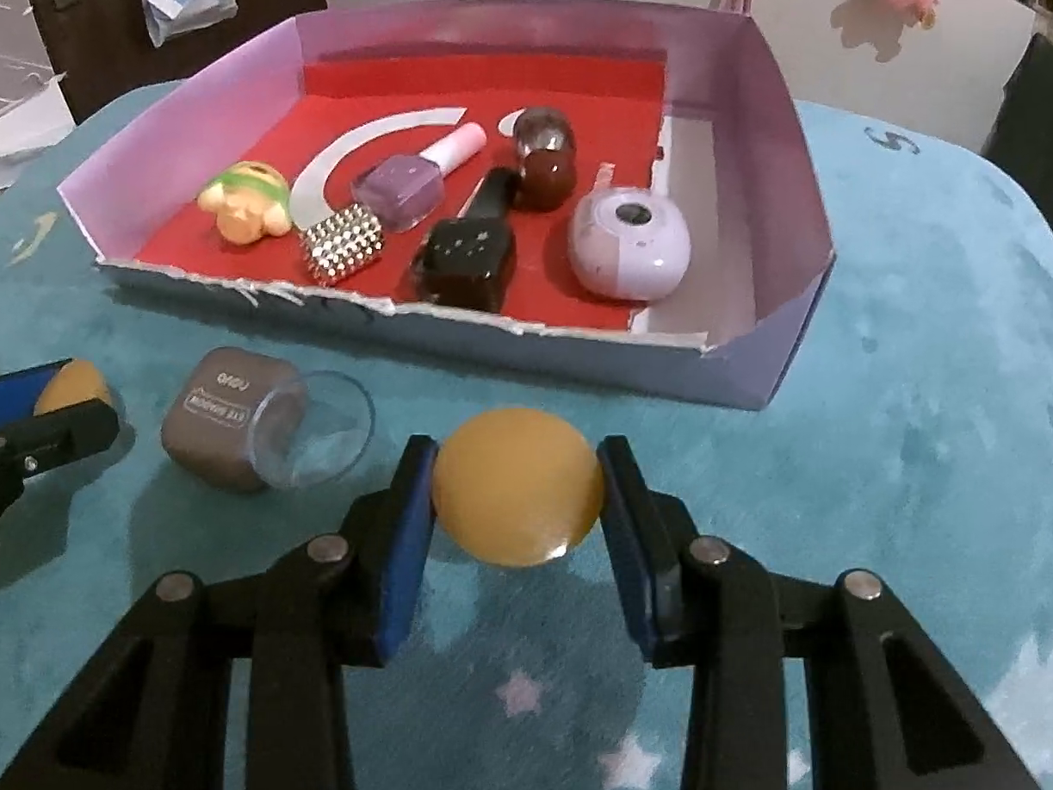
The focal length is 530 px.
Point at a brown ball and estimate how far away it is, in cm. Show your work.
Pixel: (549, 171)
Edges: (546, 149), (546, 211)
Span in pixels = 211 - 149 = 62 px
Real span ≈ 2.8 cm
Depth = focal length * real span / span in pixels = 530 * 2.8 / 62 = 23.9 cm
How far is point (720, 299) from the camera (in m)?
0.195
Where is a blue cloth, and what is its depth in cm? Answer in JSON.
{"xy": [946, 436], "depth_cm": 14.0}
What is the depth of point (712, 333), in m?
0.183
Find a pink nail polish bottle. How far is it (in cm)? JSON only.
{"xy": [401, 187], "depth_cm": 22.7}
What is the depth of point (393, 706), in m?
0.107
